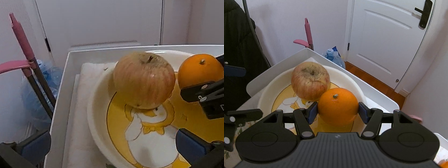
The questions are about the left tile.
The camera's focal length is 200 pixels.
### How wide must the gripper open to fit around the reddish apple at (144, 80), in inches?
2.8 inches

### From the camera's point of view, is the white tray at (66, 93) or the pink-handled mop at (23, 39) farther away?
the pink-handled mop

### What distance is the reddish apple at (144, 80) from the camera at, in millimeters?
208 millimeters

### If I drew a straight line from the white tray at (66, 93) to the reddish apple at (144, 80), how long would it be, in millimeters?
105 millimeters

